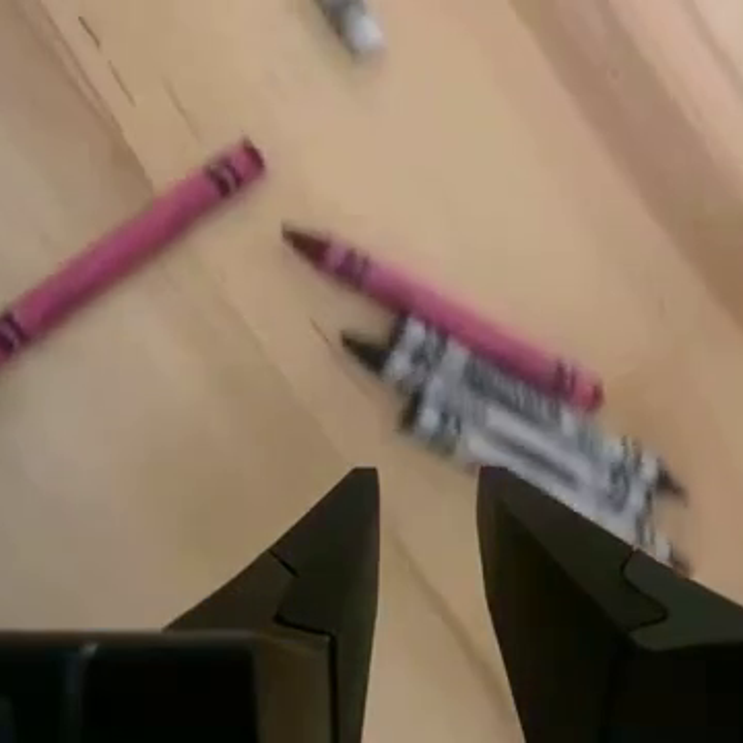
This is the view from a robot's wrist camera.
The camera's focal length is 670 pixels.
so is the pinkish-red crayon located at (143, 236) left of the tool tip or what Yes
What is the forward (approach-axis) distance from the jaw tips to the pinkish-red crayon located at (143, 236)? 6.1 cm
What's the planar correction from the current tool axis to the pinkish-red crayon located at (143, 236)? Left by 6.4 cm; up by 3.1 cm
